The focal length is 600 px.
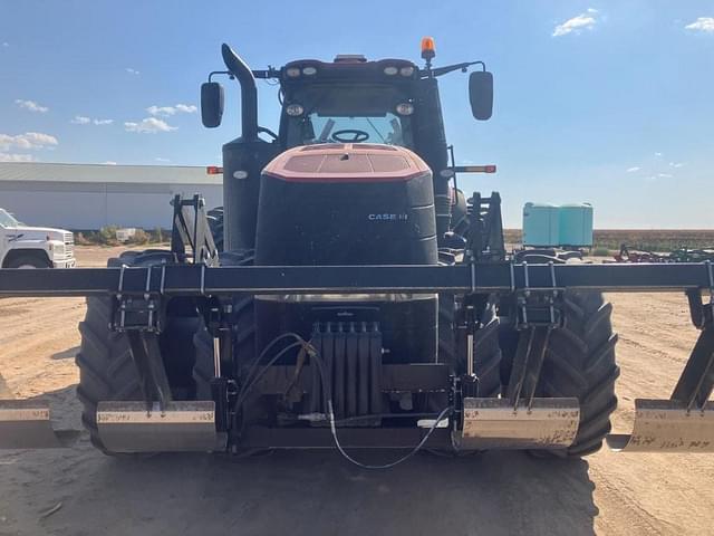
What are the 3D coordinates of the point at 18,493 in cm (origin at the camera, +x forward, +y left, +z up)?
(374, 210, -139)

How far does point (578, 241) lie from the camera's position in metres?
24.8

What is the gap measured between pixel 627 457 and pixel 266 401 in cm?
276

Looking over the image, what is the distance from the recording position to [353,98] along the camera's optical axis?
536 centimetres

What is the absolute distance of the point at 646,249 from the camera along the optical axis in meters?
33.4

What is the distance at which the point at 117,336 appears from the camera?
11.7 feet

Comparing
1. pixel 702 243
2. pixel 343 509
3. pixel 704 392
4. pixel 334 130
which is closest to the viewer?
pixel 704 392

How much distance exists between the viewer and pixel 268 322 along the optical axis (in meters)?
3.40

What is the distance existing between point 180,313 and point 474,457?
226 centimetres

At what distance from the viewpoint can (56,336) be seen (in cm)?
886

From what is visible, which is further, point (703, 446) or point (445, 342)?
point (445, 342)

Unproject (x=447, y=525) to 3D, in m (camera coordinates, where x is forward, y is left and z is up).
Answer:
(3.35, -0.50, -1.43)

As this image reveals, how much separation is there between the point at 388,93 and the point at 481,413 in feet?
10.9

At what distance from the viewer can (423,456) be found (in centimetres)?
428

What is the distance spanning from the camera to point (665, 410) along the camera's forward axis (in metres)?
2.99

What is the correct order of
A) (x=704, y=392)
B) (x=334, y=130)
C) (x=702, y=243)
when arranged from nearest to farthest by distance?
(x=704, y=392), (x=334, y=130), (x=702, y=243)

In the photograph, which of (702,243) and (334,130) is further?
(702,243)

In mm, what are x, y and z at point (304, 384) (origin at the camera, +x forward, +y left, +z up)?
(3188, 280, -616)

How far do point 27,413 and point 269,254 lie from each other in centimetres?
149

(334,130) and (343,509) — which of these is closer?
(343,509)

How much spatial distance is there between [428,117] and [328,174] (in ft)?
7.03

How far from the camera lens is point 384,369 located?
3.17m

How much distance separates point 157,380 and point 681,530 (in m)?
2.93
